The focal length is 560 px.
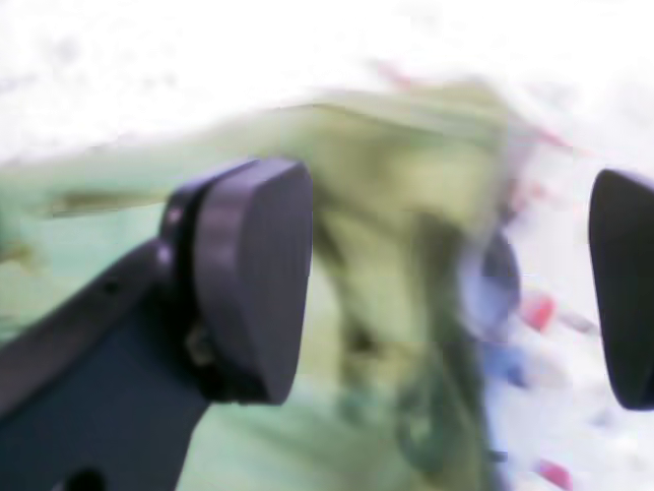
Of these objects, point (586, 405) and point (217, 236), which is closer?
point (217, 236)

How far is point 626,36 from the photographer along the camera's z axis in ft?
0.48

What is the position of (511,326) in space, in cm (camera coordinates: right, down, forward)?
(6.1, 2.7, 17.8)

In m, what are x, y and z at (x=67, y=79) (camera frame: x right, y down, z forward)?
(-0.111, -0.073, 0.276)

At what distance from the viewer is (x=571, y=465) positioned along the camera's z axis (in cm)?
17.3

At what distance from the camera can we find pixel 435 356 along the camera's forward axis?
193 mm

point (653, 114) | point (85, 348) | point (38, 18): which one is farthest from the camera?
point (38, 18)

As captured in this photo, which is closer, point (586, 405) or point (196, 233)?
point (196, 233)

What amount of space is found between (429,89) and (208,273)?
124 millimetres

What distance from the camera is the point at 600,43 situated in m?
0.15

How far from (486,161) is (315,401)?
0.381 ft

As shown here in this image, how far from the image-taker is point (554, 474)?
0.581ft

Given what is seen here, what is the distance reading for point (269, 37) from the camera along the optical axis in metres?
0.21

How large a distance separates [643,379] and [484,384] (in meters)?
0.11

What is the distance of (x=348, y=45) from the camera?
0.639 feet

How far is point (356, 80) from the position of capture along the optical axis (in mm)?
195

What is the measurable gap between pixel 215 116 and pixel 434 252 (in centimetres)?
10.5

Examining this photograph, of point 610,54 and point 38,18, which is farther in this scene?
point 38,18

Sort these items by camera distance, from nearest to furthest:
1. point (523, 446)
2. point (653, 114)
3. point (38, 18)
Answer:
point (653, 114) < point (523, 446) < point (38, 18)

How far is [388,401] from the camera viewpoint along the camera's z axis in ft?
0.68

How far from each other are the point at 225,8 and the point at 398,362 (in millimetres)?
146

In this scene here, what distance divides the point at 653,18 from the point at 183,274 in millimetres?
141

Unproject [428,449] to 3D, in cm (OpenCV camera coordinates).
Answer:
(3.7, 7.5, 20.0)
